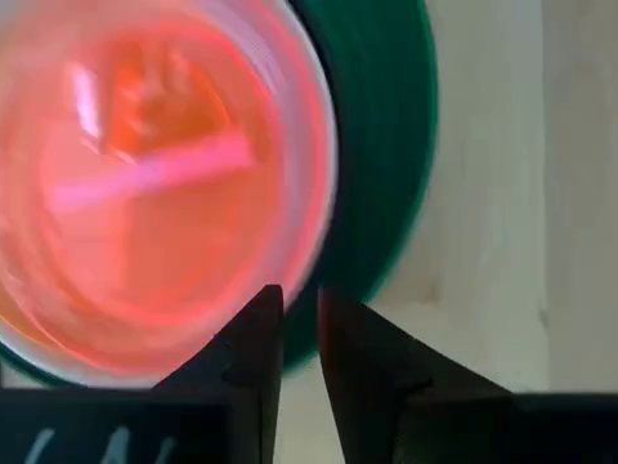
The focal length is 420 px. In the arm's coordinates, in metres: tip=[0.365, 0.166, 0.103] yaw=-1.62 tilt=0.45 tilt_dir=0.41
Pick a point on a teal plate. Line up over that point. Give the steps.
Teal plate: at (370, 34)
Going straight down, the gripper lands at: (330, 284)
Offset right in the picture: about 0.020 m
Offset up in the picture: about 0.102 m
Picture right, in the arm's axes = (cos(yaw), sin(yaw)) = (cos(-1.62), sin(-1.62)) = (-0.049, -0.999)
Picture up, in the arm's axes = (-sin(yaw), cos(yaw)) = (0.999, -0.049)
Move = offset right * picture right + offset up * picture up = 0.020 * (-0.049, -0.999) + 0.102 * (0.999, -0.049) = (0.101, -0.025) m
New position = tip + move = (0.365, 0.166) + (0.101, -0.025) = (0.466, 0.141) m
Distance to move = sqrt(0.101^2 + (-0.025)^2) = 0.104 m
Lined up already (within 0.02 m)? 0.104 >= 0.02, so no
